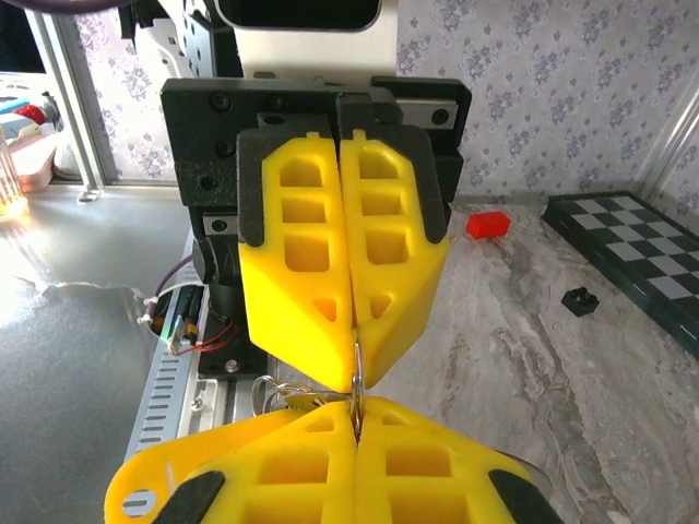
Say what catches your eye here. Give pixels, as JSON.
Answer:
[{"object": "thin keyring", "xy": [355, 399]}]

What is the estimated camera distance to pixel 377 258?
10.9 centimetres

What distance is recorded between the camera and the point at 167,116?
0.420 ft

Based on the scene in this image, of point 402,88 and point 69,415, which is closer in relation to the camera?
point 402,88

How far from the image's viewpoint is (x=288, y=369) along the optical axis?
0.455 metres

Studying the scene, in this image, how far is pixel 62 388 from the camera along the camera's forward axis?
1.352 feet

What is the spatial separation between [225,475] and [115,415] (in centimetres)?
40.6

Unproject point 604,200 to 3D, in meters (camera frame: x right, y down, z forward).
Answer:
(0.444, -0.109, 0.741)

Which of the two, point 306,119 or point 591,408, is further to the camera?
point 591,408

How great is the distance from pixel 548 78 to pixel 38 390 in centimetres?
81.5

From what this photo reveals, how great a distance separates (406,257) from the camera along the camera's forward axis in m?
0.105

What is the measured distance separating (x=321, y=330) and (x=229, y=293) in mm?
373

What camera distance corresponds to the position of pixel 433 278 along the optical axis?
10.4 cm

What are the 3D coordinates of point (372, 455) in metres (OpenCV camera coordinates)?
(0.004, 0.031, 0.068)

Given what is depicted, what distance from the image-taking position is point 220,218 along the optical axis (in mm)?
160

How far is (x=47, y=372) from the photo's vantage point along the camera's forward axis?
0.422 m

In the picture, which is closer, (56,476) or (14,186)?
(56,476)

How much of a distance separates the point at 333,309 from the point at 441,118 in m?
0.088
